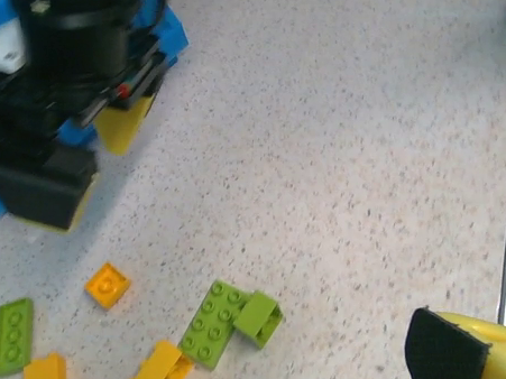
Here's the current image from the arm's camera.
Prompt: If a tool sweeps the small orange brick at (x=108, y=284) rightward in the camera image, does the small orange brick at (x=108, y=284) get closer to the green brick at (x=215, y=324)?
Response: yes

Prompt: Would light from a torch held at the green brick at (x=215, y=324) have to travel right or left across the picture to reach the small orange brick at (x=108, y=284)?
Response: left

